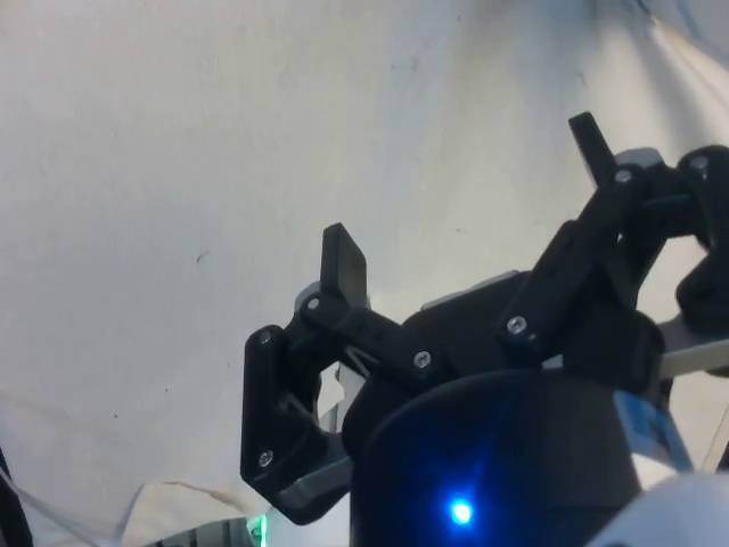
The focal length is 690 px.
Give the range difference of the spot at pixel x=188, y=456 relative to the spot at pixel x=416, y=147. Use millimeters. Answer in JSON.
Answer: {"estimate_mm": 198}
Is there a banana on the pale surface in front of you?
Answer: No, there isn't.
what's the real distance the spot at pixel x=188, y=456 to the spot at x=171, y=171
Use millimeters. Answer in JSON.
Answer: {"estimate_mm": 341}
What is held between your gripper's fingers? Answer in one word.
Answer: Nothing
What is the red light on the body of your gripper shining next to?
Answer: The light on my gripper's body is blue, not red, and it sits on the black housing.
